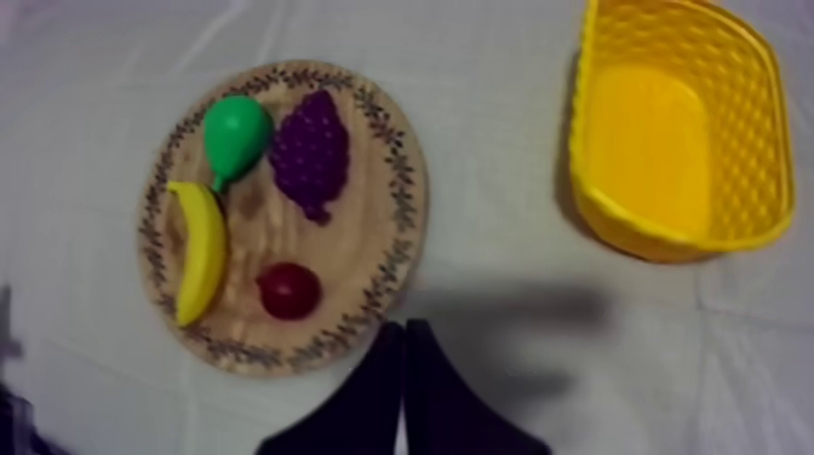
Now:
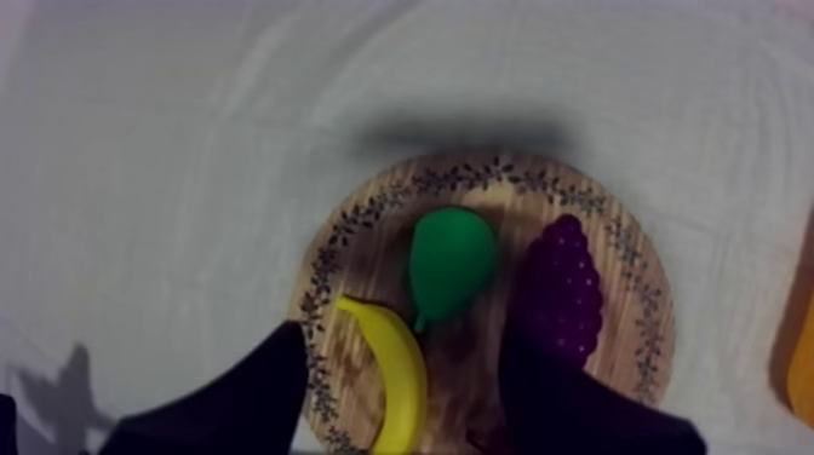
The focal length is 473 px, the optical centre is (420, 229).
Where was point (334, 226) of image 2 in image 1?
[172, 136]
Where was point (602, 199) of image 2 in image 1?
[349, 77]
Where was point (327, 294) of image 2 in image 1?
[164, 184]
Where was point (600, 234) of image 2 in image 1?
[349, 101]
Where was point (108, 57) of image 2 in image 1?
[48, 71]
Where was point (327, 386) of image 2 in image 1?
[160, 256]
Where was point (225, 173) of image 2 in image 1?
[113, 124]
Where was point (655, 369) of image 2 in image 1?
[410, 197]
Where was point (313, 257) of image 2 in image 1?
[157, 160]
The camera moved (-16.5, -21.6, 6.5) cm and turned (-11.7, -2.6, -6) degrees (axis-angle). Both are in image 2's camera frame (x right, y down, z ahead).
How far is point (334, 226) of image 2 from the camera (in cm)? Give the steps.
Same point in image 1: (172, 136)
Lens distortion: too large to triangulate
Depth ≈ 37.0 cm
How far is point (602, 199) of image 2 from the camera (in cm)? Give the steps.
Same point in image 1: (349, 77)
Lens distortion: too large to triangulate
Depth ≈ 33.6 cm
